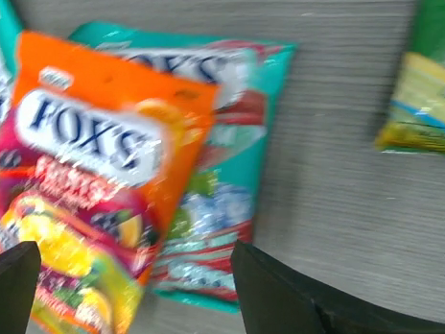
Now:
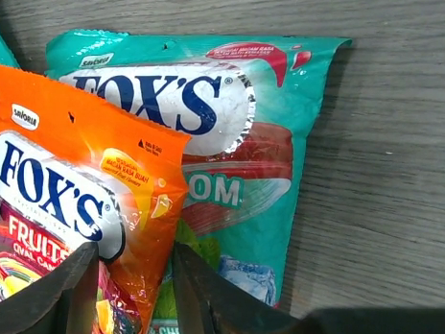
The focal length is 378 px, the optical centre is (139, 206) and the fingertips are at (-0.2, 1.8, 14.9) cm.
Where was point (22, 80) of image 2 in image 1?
[58, 47]
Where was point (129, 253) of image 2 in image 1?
[161, 174]
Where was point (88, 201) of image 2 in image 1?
[126, 137]
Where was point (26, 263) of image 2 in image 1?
[51, 199]
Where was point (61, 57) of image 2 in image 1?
[83, 41]
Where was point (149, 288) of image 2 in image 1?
[171, 205]
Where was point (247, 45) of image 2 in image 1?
[236, 41]
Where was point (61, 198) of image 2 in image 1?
[101, 137]
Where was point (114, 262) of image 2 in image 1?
[147, 182]
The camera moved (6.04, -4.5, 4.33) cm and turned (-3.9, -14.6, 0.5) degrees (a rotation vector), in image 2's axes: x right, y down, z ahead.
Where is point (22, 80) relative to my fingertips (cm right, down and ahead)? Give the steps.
Match in image 1: (58, 47)
Lens distortion: small
Corrected for the turn = (58, 47) rotated by (3.9, 14.6, -0.5) degrees = (153, 20)
Disparity in x = 153 - 22 = 131 px
Pixels from centre = 153 - 139 = 14 px
Depth = (focal length × move right - pixels from centre × move ahead) / disparity = (378 × 6.04 - 14 × 4.33) / 131 = (2283.12 - 60.62) / 131 = 2222.5 / 131 = 17.0 cm
Right of the camera = (x - centre x) × depth / focal length = (22 - 139) × 17.0 / 378 = -5.3 cm
Down from the camera = (y - centre y) × depth / focal length = (80 - 206) × 17.0 / 378 = -5.7 cm
From the fingertips = (right, down, depth) - fingertips = (-5.3, -5.7, 17.0) - (-0.2, 1.8, 14.9) = (-5.1, -7.5, 2.1) cm
Between the fingers? no
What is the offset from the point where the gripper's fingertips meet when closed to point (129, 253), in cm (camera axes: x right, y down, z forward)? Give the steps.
Match in image 1: (161, 174)
Lens distortion: small
Corrected for the turn = (161, 174) rotated by (3.9, 14.6, -0.5) degrees = (262, 145)
Disparity in x = 262 - 129 = 133 px
Pixels from centre = 262 - 139 = 123 px
Depth = (focal length × move right - pixels from centre × move ahead) / disparity = (378 × 6.04 - 123 × 4.33) / 133 = (2283.12 - 532.59) / 133 = 1750.53 / 133 = 13.2 cm
Right of the camera = (x - centre x) × depth / focal length = (129 - 139) × 13.2 / 378 = -0.3 cm
Down from the camera = (y - centre y) × depth / focal length = (253 - 206) × 13.2 / 378 = 1.6 cm
From the fingertips = (right, down, depth) - fingertips = (-0.3, 1.6, 13.2) - (-0.2, 1.8, 14.9) = (-0.1, -0.2, -1.7) cm
Between the fingers? maybe
